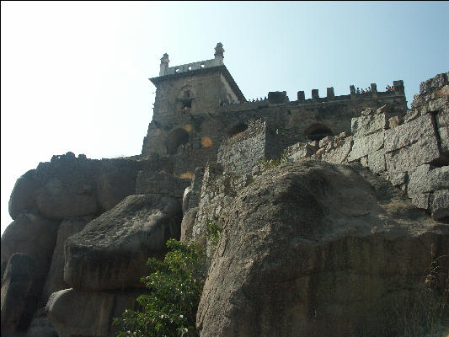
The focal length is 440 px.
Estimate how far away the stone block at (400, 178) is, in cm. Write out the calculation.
Edge pixels: (390, 182), (408, 175)
True size ≈ 23.5 cm
Size in the image = √((408 - 390)² + (182 - 175)²) = 19 px
Distance = focal length · true size / size in the image = 440 · 23.5 / 19 = 544.2 cm
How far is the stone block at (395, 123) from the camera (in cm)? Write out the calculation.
Edge pixels: (388, 120), (401, 120)
True size ≈ 16.7 cm
Size in the image = 401 - 388 = 13 px
Distance = focal length · true size / size in the image = 440 · 16.7 / 13 = 565.2 cm
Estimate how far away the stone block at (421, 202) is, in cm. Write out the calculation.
Edge pixels: (411, 200), (430, 200)
True size ≈ 21.6 cm
Size in the image = 430 - 411 = 19 px
Distance = focal length · true size / size in the image = 440 · 21.6 / 19 = 500.2 cm
